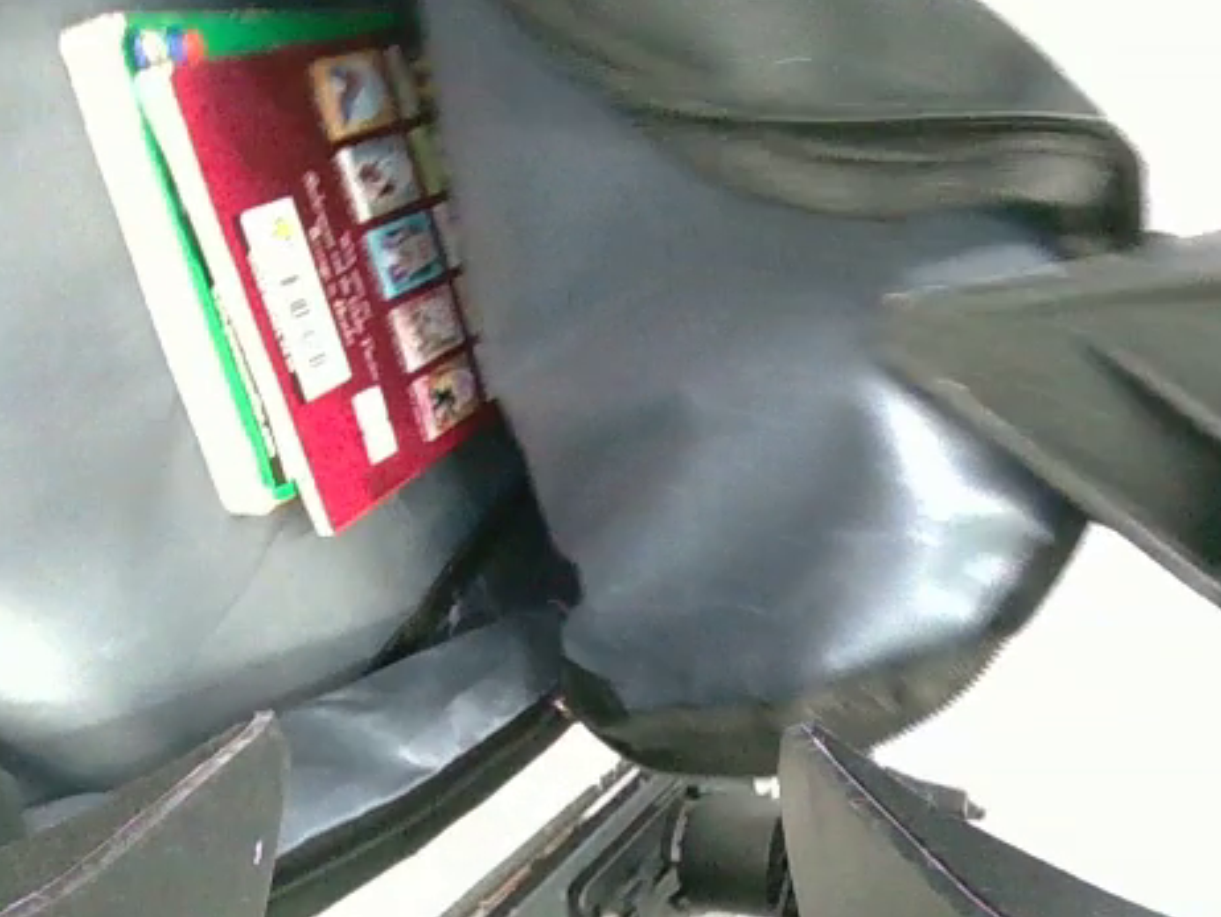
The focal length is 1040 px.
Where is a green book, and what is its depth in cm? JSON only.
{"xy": [107, 51], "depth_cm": 25.9}
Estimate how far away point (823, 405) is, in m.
0.216
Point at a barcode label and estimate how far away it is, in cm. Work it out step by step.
Pixel: (294, 299)
Edge pixels: (263, 208), (326, 390)
Apparent size = sqrt((326 - 263)**2 + (390 - 208)**2) = 193 px
Actual size ~ 5.2 cm
Depth = focal length * actual size / apparent size = 1040 * 5.2 / 193 = 28.0 cm
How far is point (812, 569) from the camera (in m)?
0.226
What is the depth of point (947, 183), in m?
0.191
